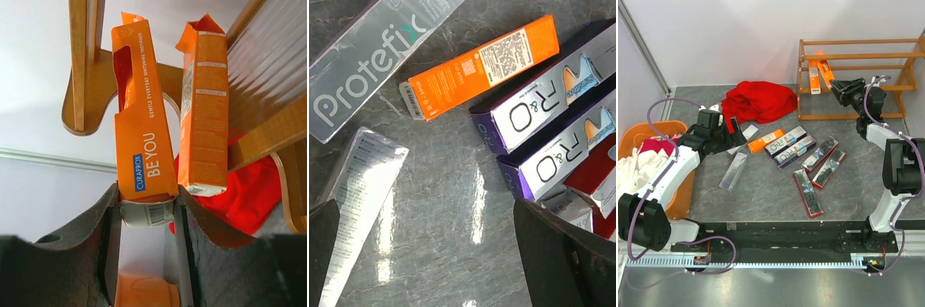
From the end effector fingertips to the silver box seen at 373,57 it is 13.5 centimeters.
